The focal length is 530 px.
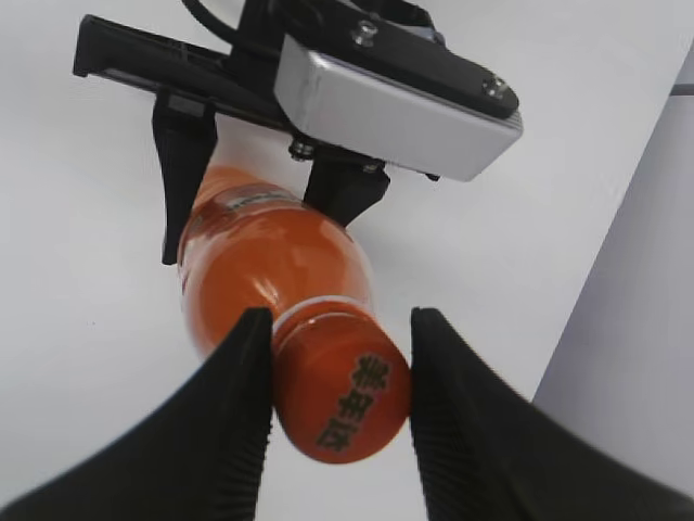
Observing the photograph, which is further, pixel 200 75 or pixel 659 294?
pixel 659 294

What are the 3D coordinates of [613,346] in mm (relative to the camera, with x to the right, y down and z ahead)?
(244, 98, 496)

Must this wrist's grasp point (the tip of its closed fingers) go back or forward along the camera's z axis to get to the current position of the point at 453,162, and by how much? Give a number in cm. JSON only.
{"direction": "forward", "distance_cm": 2.7}

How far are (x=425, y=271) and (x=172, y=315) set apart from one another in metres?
0.174

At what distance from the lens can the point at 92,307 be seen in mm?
304

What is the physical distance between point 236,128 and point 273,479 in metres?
0.234

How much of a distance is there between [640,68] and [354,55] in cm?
38.9

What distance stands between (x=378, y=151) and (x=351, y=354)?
0.061 m

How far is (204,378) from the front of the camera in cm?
8.9

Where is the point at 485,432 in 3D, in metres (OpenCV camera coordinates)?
(0.019, 0.026, 0.073)

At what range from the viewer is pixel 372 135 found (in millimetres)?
137

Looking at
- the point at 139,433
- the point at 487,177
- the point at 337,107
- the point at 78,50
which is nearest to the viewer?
the point at 139,433

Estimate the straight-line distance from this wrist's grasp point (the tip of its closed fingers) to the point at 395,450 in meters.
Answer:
0.308

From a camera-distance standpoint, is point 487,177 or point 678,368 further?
point 678,368

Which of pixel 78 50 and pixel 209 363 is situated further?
pixel 78 50

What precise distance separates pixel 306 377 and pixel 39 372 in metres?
0.263

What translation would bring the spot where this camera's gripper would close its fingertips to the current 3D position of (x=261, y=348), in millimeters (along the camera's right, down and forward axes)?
(-16, -5, -19)

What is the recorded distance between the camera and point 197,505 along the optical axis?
61mm

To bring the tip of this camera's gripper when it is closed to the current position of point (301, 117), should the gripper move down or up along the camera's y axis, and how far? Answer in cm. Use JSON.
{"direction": "up", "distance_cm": 5.6}

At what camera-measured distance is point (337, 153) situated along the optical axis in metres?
0.202

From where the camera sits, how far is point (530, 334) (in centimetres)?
43.1

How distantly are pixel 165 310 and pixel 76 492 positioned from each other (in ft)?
0.889

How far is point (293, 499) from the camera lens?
1.219ft

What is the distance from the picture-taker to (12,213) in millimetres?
282

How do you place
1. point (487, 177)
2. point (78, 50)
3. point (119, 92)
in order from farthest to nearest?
point (487, 177)
point (119, 92)
point (78, 50)

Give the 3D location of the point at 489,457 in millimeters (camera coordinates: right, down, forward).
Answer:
(18, 27, 67)

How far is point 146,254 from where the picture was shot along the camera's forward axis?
31.0cm
